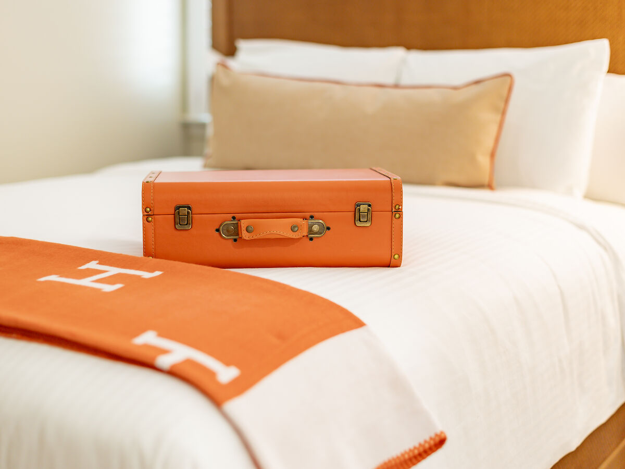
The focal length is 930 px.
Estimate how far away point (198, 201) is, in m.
1.573
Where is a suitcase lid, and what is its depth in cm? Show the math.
Position in the image: (269, 190)
Opposite edges: (141, 193), (399, 187)
Apparent span = √((399 - 141)² + (193 - 187)²) = 258 px
Real span ≈ 43.4 cm
Depth = focal length · real span / apparent span = 930 · 43.4 / 258 = 156.4 cm
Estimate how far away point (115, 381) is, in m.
1.176
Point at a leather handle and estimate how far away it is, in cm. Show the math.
Position in the image: (272, 228)
Opposite edges: (219, 229), (325, 227)
Apparent span = √((325 - 219)² + (229 - 227)²) = 106 px
Real span ≈ 17.8 cm
Depth = focal length · real span / apparent span = 930 · 17.8 / 106 = 156.2 cm
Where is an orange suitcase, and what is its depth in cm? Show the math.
Position in the image: (275, 218)
Opposite edges: (144, 216), (402, 220)
Apparent span = √((402 - 144)² + (220 - 216)²) = 258 px
Real span ≈ 43.7 cm
Depth = focal length · real span / apparent span = 930 · 43.7 / 258 = 157.5 cm
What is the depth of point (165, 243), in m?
1.582
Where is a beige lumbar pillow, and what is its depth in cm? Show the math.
Position in the image: (359, 127)
Opposite edges: (213, 120), (499, 132)
Apparent span = √((499 - 213)² + (132 - 120)²) = 286 px
Real span ≈ 72.8 cm
Depth = focal length · real span / apparent span = 930 · 72.8 / 286 = 236.7 cm
